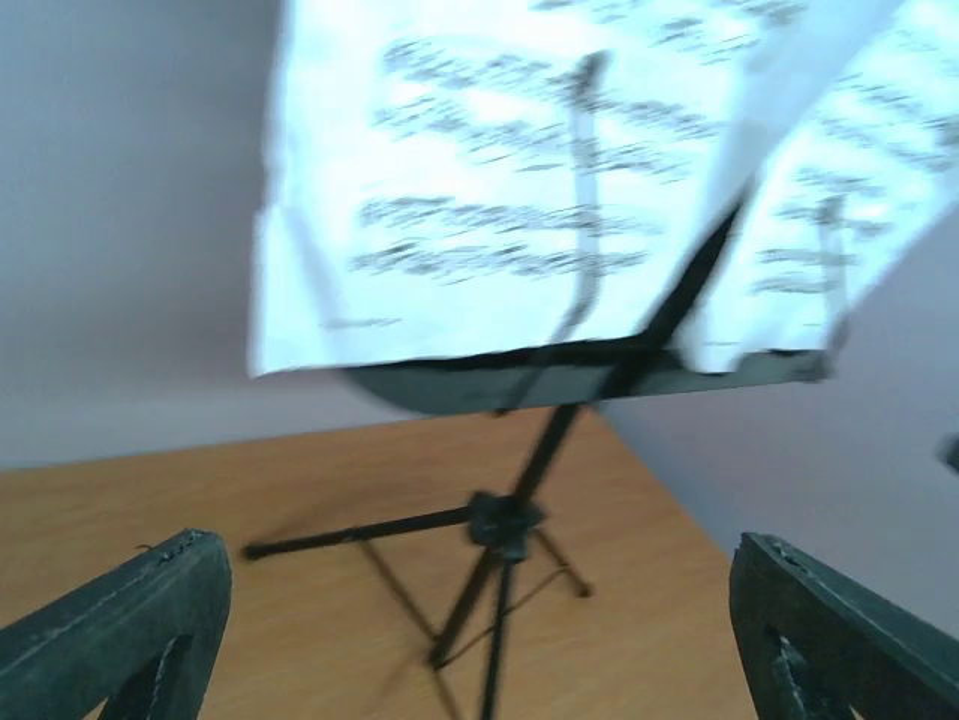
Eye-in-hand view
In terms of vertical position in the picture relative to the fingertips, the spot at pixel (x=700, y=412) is further up.
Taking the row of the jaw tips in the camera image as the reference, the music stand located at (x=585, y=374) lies above it.
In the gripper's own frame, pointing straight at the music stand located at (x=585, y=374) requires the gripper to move down.
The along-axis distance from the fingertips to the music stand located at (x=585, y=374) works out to 0.193 m.
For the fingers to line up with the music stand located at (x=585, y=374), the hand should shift 0.052 m to the right.
